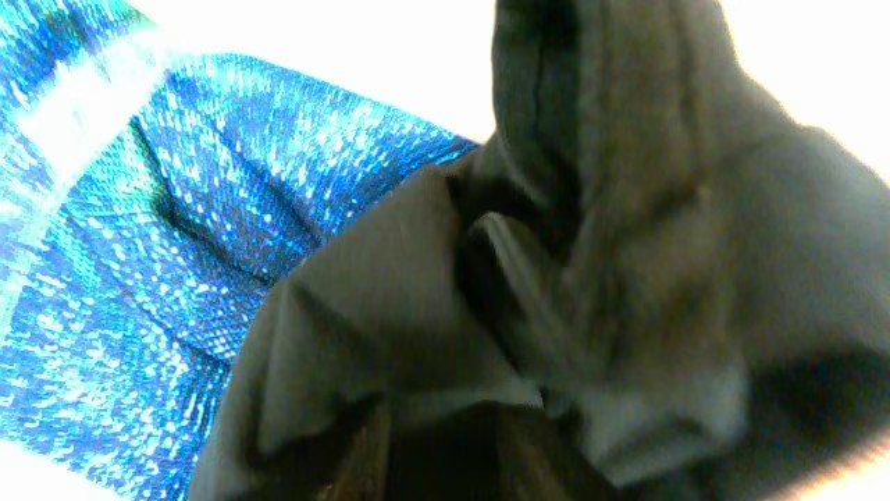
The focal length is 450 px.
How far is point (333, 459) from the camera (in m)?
0.063
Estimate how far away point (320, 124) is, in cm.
14.0
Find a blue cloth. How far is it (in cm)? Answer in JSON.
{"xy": [168, 210], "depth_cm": 13.6}
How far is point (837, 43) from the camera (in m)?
0.154
